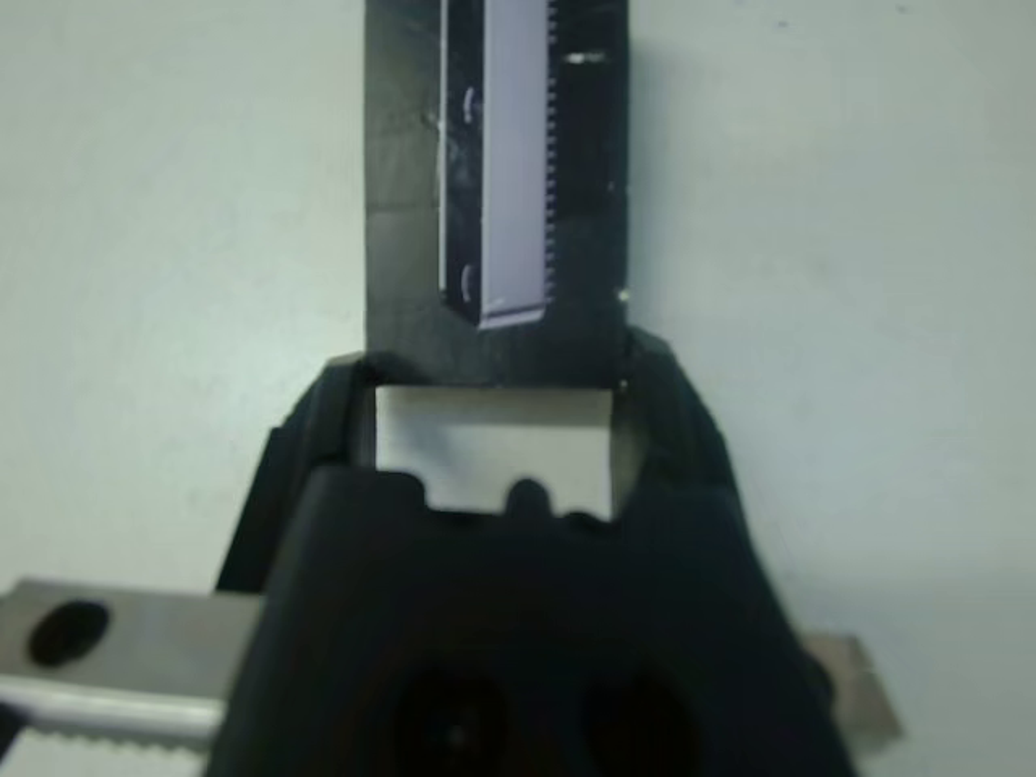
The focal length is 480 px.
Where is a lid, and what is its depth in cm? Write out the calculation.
Location: (494, 162)
Opposite edges: (366, 194), (625, 194)
Size in the image = 625 - 366 = 259 px
True size: about 5.5 cm
Distance = focal length * true size / size in the image = 480 * 5.5 / 259 = 10.2 cm
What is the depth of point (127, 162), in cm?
14.7
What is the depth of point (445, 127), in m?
0.101
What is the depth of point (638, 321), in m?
0.118
